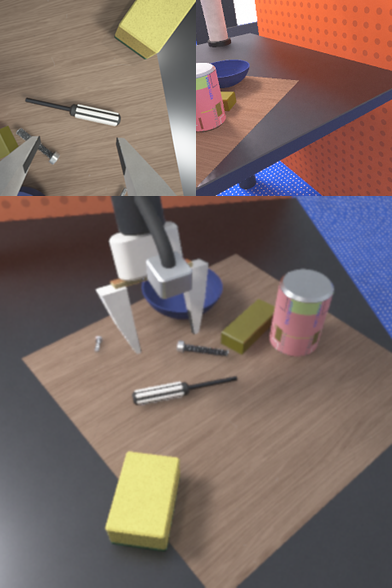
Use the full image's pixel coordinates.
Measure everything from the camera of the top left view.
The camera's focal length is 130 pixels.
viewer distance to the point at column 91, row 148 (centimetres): 21.9
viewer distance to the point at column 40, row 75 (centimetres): 20.8
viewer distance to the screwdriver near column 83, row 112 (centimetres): 19.5
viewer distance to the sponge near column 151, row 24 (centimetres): 17.0
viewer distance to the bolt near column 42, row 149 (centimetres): 20.2
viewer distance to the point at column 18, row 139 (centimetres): 21.3
